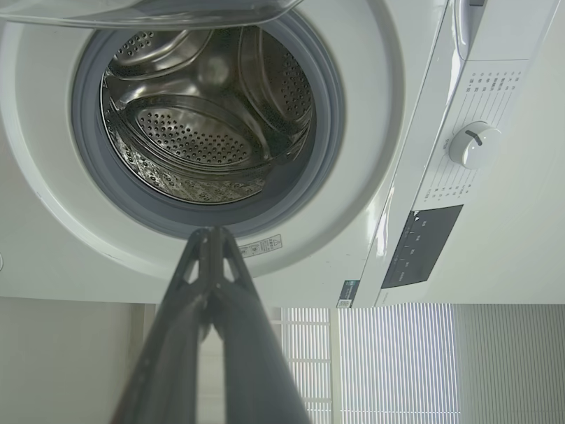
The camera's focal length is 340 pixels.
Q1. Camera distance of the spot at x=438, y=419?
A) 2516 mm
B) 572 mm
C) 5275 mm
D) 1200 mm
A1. A

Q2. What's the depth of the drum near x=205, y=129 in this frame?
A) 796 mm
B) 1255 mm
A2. A

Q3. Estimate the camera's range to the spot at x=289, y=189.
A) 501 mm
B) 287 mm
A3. A

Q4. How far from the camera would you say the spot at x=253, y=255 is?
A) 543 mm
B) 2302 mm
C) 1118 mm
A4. A

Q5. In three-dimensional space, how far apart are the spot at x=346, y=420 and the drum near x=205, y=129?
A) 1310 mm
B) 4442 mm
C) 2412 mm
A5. C

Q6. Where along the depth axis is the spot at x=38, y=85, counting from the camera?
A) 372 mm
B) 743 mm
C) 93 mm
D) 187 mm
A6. A

